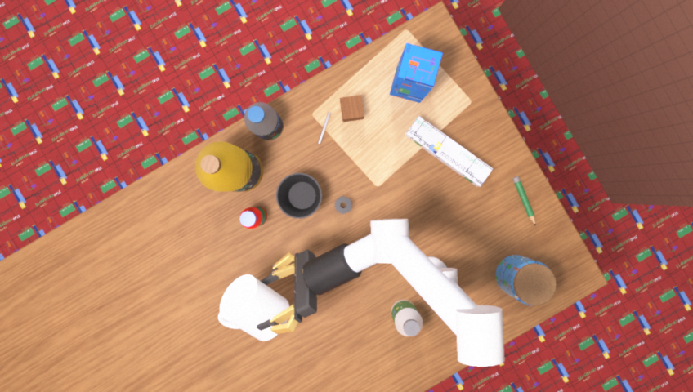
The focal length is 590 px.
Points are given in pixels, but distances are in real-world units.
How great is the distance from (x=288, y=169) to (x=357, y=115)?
0.189 m

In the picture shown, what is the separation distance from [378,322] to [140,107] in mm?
1112

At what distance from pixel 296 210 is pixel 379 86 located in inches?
12.57

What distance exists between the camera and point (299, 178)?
121.6 cm

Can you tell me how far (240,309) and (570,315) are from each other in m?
1.324

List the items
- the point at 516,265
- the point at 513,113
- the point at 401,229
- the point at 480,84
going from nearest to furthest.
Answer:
the point at 401,229, the point at 516,265, the point at 480,84, the point at 513,113

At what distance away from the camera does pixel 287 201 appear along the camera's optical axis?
123.9 centimetres

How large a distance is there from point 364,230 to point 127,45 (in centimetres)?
111.8

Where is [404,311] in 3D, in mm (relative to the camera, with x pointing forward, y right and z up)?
(1155, 113, -227)

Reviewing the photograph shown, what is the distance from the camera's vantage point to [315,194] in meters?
1.260

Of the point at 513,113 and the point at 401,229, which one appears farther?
the point at 513,113

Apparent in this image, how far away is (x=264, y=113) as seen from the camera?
3.550ft

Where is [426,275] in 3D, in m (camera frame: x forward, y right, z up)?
(0.785, 0.108, -0.106)

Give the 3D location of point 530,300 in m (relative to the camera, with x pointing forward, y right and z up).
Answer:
(1.127, 0.354, -0.200)

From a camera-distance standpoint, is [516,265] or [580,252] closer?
[516,265]

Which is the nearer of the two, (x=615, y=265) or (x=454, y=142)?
(x=454, y=142)

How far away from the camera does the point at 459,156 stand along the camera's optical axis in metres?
1.227

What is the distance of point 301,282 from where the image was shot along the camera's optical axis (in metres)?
0.932

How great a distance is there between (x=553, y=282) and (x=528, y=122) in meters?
0.886

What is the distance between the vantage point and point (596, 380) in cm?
189.9

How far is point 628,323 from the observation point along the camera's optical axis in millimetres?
1898

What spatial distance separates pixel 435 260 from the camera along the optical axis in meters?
1.231

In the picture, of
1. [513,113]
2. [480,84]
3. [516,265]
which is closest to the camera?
[516,265]
